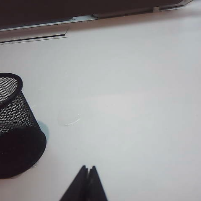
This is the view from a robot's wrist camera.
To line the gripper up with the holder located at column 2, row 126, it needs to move 10.7 cm left.
